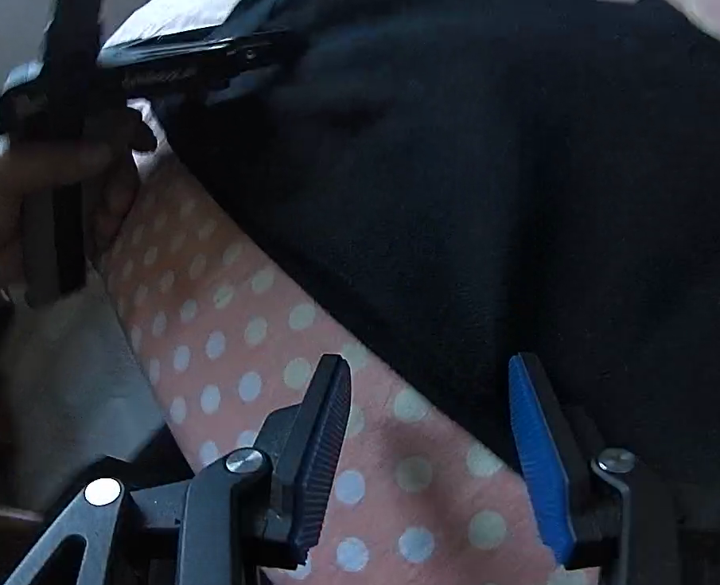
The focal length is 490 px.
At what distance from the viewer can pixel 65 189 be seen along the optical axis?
206 mm

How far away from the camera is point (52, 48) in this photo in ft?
0.554

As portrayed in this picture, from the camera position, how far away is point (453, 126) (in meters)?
0.159

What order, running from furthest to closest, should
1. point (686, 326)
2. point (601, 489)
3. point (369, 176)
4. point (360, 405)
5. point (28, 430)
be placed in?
point (28, 430)
point (369, 176)
point (360, 405)
point (686, 326)
point (601, 489)

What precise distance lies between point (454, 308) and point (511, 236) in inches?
1.04

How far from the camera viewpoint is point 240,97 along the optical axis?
0.743ft

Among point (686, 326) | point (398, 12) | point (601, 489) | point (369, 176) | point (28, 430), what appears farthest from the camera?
point (28, 430)

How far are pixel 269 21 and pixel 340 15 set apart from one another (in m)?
0.048

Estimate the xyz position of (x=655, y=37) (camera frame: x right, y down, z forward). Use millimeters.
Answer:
(110, -96, 142)

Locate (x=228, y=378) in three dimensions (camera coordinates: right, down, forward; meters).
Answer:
(-0.045, 0.029, 0.161)

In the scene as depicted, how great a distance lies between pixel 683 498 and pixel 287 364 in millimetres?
116

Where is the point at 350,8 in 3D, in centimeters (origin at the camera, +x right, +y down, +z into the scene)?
(-0.8, -14.3, 21.9)

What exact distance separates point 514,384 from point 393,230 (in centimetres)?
6.8

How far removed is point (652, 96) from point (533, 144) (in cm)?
4.6

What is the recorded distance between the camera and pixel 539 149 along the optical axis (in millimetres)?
141

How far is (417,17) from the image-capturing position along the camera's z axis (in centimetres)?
19.7

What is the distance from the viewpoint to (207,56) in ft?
0.671

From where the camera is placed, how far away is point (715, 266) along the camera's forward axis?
108 mm

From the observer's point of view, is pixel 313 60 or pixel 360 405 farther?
pixel 313 60

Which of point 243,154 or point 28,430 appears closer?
point 243,154

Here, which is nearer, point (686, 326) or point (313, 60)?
point (686, 326)

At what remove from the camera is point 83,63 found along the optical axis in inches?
7.12

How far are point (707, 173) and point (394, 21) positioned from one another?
153 millimetres
